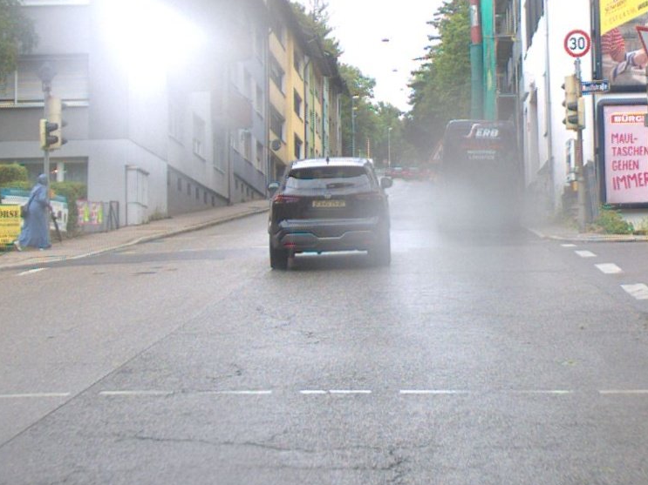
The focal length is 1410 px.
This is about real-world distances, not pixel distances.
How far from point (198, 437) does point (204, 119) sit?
4603 cm

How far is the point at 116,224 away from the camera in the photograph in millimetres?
39874

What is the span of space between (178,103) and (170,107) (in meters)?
2.84

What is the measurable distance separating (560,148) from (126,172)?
1217cm

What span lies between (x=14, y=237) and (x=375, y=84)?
13.2 m

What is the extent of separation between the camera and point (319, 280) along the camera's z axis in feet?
63.0

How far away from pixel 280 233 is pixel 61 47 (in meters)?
21.6

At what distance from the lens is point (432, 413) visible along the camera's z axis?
899 centimetres

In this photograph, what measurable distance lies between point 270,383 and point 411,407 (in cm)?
150

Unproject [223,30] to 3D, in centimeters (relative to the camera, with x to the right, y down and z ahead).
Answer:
(-400, -807, 5595)

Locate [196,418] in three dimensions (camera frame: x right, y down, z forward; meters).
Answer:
(-0.79, 1.04, 8.91)

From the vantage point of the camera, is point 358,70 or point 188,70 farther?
point 188,70

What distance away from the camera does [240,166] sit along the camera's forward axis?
64.5m

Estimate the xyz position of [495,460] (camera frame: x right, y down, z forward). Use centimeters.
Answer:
(92, 111, 756)

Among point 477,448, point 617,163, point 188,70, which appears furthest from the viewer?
point 188,70

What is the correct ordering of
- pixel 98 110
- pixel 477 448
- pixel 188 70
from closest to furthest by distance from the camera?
pixel 477 448, pixel 98 110, pixel 188 70

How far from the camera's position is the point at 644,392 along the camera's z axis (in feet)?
31.7

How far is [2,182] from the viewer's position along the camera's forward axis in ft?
115

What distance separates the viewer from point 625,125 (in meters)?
37.6

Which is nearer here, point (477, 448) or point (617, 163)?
point (477, 448)

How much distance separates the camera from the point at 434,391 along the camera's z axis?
9.83m

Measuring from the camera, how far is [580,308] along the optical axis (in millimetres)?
15250
